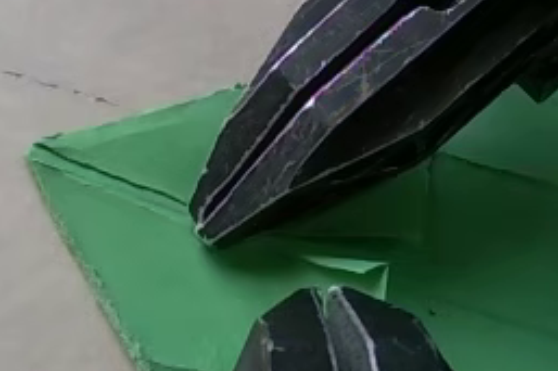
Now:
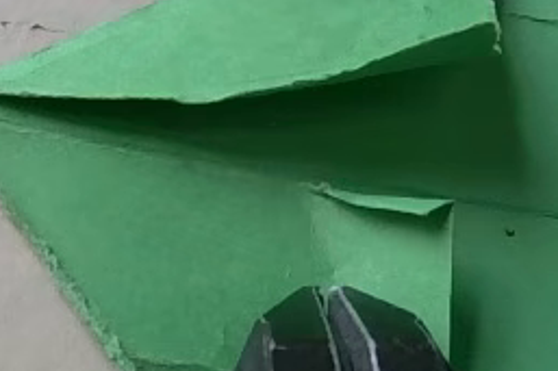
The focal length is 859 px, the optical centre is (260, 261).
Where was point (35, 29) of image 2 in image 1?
[99, 101]
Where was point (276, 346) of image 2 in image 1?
on the gripper
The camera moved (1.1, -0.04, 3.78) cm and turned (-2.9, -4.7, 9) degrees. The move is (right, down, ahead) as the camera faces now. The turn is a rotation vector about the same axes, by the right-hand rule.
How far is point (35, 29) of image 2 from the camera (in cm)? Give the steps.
Match in image 1: (99, 101)
Lens distortion: small
Corrected for the turn = (99, 101) rotated by (2.9, 4.7, -9) degrees = (143, 80)
Shift in x = 143 - 35 = 108 px
Pixels from centre = 143 - 260 = -117 px
Depth = (focal length * move right - pixels from centre * move ahead) / shift = (859 * 1.1 - (-117) * 3.78) / 108 = (944.9 - (-442.26)) / 108 = 1387.16 / 108 = 12.8 cm
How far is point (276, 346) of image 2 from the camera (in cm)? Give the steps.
Match in image 1: it moves with the camera, so can't triangulate
Depth: about 8.0 cm
